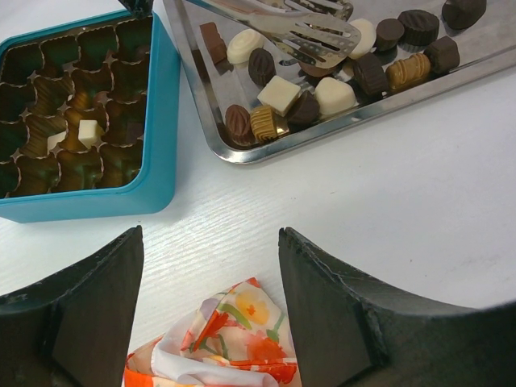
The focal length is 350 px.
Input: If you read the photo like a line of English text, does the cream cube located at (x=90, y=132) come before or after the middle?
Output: Before.
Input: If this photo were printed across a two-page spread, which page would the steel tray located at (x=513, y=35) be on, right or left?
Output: Right.
